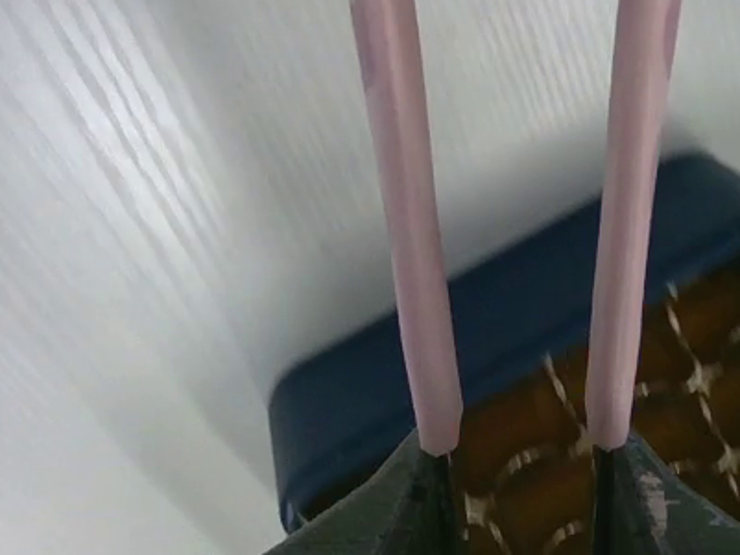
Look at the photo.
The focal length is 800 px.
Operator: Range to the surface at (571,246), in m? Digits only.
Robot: 0.25
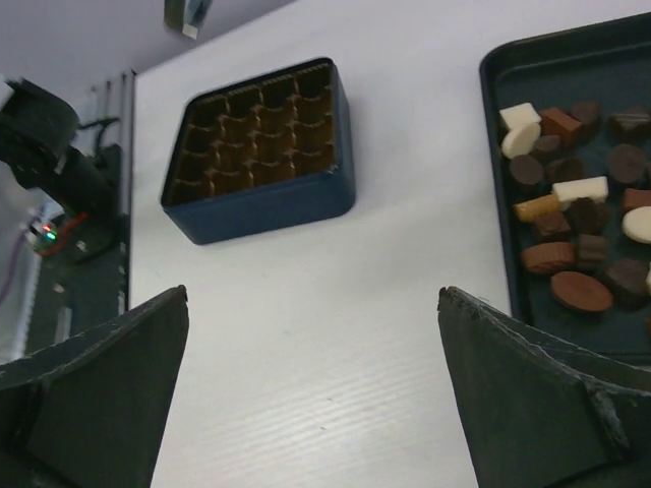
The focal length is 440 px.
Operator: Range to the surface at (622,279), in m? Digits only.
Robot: 0.30
